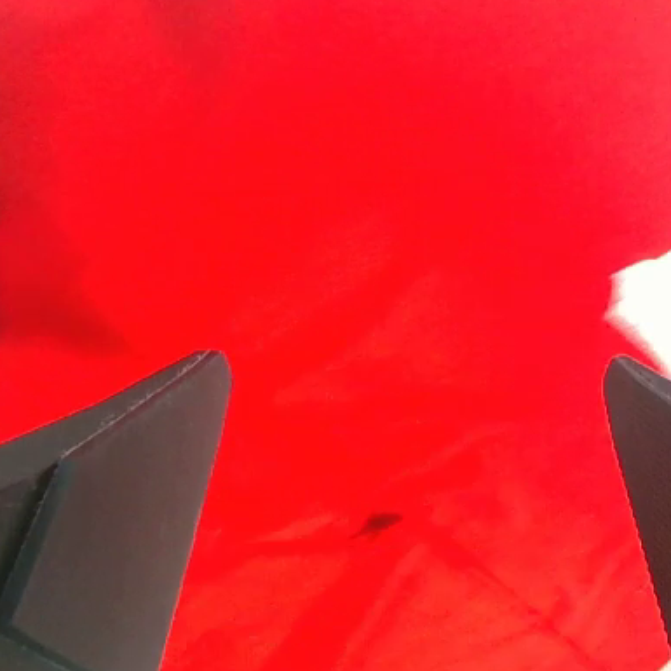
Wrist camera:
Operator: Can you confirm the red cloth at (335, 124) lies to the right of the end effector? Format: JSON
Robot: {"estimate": false}
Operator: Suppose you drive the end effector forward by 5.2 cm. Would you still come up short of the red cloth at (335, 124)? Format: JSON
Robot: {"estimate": true}
